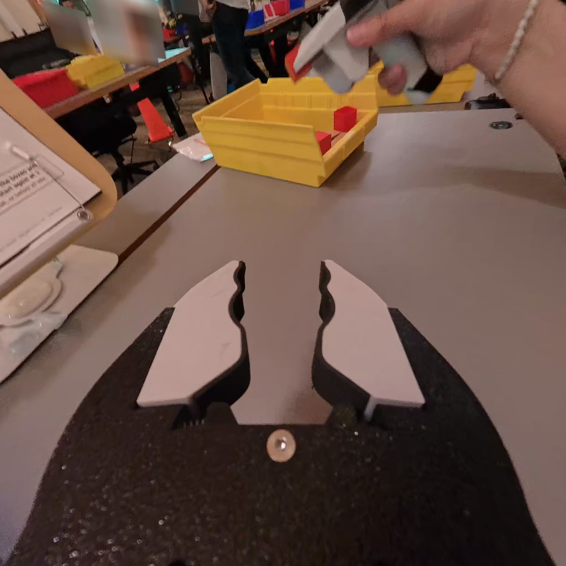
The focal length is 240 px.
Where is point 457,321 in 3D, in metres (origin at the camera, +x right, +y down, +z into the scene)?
(0.173, 0.038, 0.235)

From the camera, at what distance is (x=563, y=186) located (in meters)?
0.319

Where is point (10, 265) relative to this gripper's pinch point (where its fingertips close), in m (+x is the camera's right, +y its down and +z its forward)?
(-0.272, -0.007, 0.094)

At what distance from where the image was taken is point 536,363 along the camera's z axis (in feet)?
0.660

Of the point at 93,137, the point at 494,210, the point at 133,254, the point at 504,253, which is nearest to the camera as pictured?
the point at 504,253

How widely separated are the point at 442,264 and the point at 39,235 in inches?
18.07

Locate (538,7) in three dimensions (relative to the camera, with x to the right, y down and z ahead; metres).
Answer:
(0.214, -0.231, 0.199)

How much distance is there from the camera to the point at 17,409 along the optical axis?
25.9cm

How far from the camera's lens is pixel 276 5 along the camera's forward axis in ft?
8.795

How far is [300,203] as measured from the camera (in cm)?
40.0

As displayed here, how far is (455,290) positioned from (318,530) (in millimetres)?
283

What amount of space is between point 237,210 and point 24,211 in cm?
26.3

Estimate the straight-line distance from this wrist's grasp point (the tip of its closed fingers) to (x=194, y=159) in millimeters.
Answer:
572

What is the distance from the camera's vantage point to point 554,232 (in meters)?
0.278

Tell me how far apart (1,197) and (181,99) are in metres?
5.031

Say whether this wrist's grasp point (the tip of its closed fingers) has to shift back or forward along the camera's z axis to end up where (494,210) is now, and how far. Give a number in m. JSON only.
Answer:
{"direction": "forward", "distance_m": 0.173}

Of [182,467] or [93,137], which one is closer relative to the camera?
[182,467]

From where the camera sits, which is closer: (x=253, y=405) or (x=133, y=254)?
(x=253, y=405)

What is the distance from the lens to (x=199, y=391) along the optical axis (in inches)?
2.47

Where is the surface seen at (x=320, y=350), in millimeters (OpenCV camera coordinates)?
(12, 21, 75)

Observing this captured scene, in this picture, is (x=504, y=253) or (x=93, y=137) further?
(x=93, y=137)

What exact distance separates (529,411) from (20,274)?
47.8cm

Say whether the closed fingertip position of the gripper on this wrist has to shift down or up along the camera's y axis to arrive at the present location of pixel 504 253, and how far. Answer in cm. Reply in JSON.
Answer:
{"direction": "up", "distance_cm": 2.3}

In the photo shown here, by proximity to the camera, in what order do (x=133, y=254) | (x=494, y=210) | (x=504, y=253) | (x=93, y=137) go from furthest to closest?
1. (x=93, y=137)
2. (x=133, y=254)
3. (x=494, y=210)
4. (x=504, y=253)

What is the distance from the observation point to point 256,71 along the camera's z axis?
10.091 ft

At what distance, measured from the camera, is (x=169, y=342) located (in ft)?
0.252

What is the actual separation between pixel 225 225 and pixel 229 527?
1.293 feet
